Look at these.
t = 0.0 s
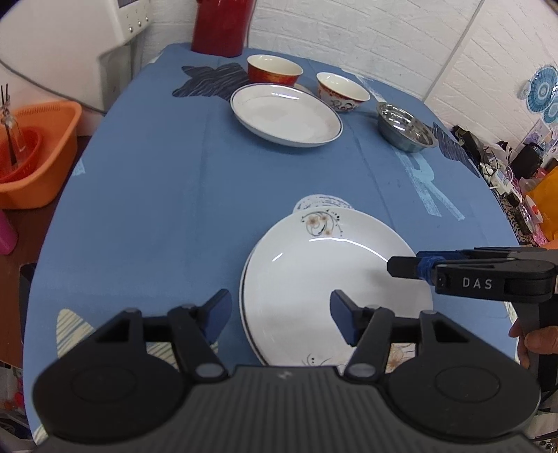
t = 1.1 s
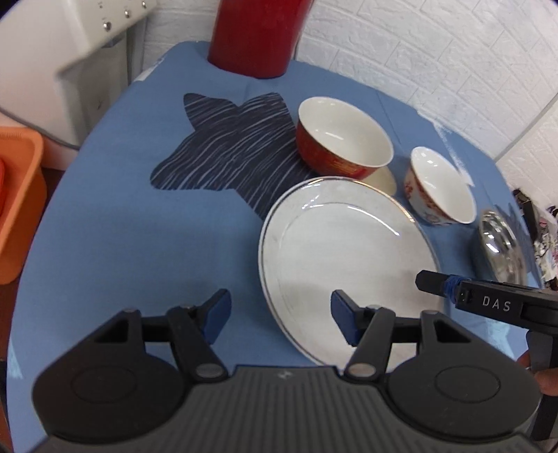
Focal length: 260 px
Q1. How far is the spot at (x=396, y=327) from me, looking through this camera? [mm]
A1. 87 mm

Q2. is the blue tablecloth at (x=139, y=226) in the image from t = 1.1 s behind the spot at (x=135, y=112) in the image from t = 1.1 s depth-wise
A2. No

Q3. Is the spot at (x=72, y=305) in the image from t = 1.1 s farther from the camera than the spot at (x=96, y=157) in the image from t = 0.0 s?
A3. No

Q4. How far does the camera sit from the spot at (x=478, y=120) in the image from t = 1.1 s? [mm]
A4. 488 mm

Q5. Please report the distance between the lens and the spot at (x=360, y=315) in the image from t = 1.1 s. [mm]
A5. 104 mm

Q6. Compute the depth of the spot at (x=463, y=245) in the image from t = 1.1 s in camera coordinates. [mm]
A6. 307 mm

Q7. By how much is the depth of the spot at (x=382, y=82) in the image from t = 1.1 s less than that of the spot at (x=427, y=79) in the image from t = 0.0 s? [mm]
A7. 261 mm

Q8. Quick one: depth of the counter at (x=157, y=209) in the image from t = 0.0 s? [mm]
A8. 240 mm

